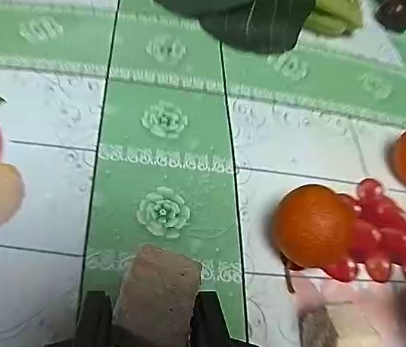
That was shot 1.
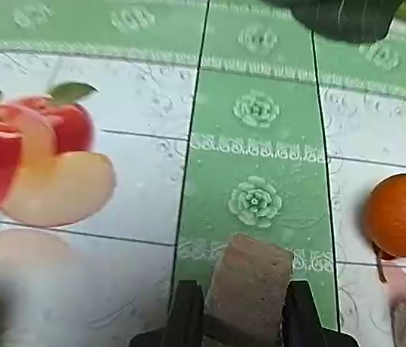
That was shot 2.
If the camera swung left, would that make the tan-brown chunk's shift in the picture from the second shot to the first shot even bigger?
No

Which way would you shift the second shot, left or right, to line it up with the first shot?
Left

